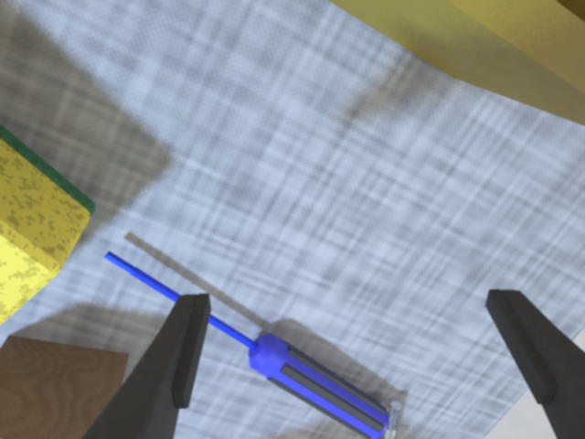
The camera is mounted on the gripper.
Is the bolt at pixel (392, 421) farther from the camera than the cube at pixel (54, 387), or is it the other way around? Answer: bolt
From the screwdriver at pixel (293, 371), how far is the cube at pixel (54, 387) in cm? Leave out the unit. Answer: 8.1
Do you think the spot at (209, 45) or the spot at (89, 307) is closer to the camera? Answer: spot at (209, 45)
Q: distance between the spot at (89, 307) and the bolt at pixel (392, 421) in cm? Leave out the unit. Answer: 13.3
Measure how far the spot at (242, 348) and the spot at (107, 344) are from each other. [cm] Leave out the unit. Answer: 5.1
